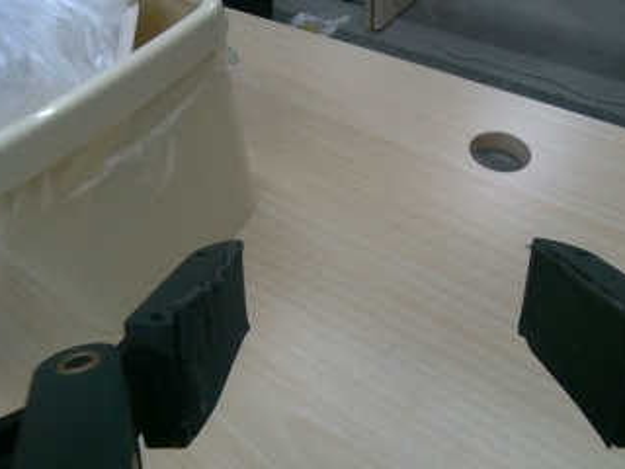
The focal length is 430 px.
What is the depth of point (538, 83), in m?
1.486
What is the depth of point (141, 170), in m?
0.202
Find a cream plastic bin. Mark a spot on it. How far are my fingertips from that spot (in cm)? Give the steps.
Where the fingertips would meet: at (378, 259), depth ~ 11.2 cm
Cream plastic bin: at (102, 188), depth ~ 18.8 cm
Forward = object depth - fingertip depth = 18.8 - 11.2 = 7.6 cm
Right of the fingertips ~ -11.7 cm
Down from the fingertips ~ -2.7 cm
Total distance = sqrt(forward**2 + right**2 + down**2) = sqrt(7.6**2 + (-11.7)**2 + (-2.7)**2) = 14.2 cm
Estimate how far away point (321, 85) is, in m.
0.413
